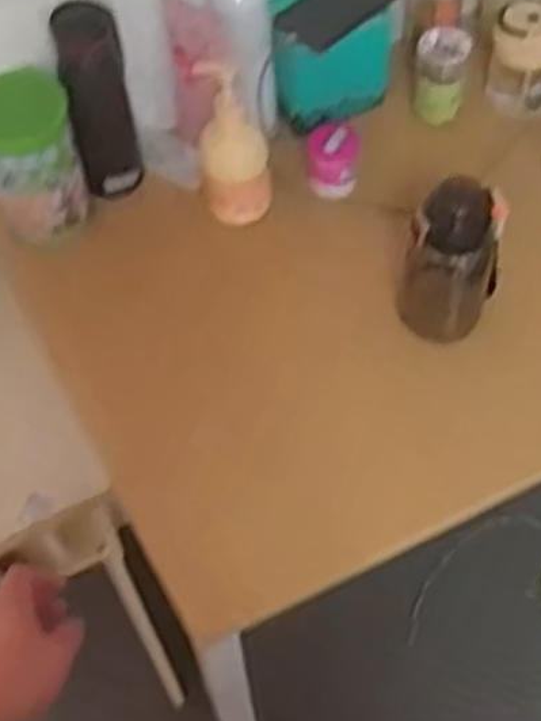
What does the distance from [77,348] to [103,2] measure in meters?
0.377

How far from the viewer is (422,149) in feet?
4.014

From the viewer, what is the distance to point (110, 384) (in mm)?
1023

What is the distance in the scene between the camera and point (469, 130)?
1230mm

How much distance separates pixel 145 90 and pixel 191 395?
0.389 metres

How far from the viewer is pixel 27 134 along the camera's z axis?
3.619 feet

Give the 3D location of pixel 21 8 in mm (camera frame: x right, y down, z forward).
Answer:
(-254, -349, 1129)

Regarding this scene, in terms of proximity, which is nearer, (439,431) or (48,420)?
(48,420)

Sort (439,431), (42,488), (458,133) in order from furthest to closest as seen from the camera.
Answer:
(458,133) → (439,431) → (42,488)

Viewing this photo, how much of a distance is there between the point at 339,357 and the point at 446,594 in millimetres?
695

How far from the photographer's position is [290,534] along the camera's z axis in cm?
104.0

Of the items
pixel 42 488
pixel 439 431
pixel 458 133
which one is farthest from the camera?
pixel 458 133

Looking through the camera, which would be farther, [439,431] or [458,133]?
[458,133]

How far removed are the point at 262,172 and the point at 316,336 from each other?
186 mm

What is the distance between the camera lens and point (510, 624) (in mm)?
1583

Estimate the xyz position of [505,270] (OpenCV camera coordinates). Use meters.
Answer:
(0.260, -0.094, 1.147)

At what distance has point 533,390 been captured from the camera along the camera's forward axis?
3.635ft

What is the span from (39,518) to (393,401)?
390mm

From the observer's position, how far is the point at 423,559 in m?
1.639

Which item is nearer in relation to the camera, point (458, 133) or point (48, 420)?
point (48, 420)

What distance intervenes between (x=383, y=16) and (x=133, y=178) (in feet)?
1.087

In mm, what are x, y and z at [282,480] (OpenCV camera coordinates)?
(13, 126, 1042)

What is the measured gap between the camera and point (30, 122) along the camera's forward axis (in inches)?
43.38
